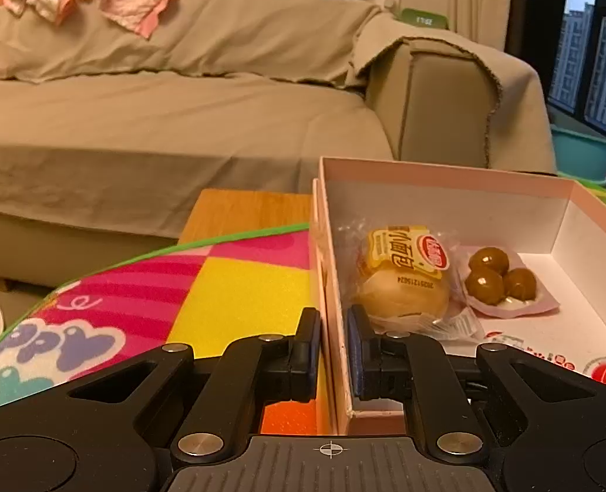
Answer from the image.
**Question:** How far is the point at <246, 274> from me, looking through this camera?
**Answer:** 27.3 centimeters.

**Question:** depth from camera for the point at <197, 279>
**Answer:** 26.3 centimeters.

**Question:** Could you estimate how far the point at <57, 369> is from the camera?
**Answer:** 18.2 centimeters.

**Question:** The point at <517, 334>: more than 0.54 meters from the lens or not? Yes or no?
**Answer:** No.

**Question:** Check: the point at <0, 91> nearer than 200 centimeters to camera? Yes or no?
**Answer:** Yes.

